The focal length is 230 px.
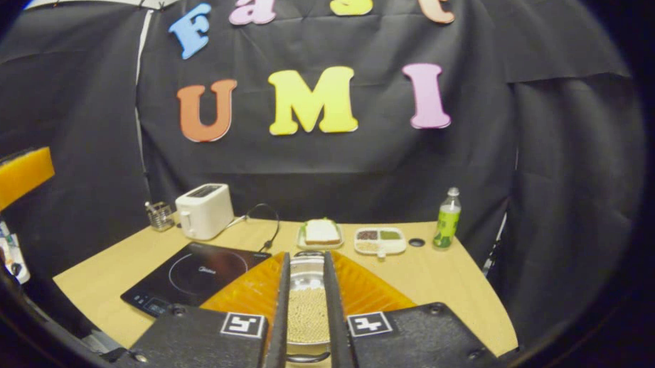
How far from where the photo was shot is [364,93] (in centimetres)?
85.0

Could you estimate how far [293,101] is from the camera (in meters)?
0.879

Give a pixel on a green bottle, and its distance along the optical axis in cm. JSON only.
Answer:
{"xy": [448, 219], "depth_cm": 57.2}

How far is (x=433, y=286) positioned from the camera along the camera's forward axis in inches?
18.35

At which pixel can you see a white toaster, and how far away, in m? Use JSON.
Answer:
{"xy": [204, 209], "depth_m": 0.653}

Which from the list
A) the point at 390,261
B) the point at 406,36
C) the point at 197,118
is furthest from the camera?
the point at 197,118

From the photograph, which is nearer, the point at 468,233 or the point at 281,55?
the point at 281,55

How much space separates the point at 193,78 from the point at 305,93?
0.549 metres

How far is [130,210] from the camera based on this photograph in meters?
0.837

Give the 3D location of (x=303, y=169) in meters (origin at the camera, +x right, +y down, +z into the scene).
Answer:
(-0.099, -0.068, 0.940)

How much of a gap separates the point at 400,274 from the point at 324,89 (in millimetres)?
800

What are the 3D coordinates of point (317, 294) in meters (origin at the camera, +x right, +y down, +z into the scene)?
(-0.016, 0.288, 0.468)

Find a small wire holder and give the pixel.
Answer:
(159, 215)

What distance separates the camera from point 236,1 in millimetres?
726

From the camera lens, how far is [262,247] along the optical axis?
68.1 cm

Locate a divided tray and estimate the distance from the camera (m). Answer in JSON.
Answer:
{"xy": [380, 240], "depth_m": 0.696}

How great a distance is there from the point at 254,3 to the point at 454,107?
42.65 inches

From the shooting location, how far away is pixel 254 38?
78.7 centimetres

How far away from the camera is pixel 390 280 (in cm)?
51.7

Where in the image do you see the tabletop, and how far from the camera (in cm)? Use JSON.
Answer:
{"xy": [451, 287], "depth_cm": 44.6}

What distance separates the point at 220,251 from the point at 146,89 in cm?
99.5

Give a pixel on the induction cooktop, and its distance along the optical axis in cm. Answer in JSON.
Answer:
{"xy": [195, 276], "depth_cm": 43.7}

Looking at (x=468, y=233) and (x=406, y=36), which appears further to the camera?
(x=468, y=233)
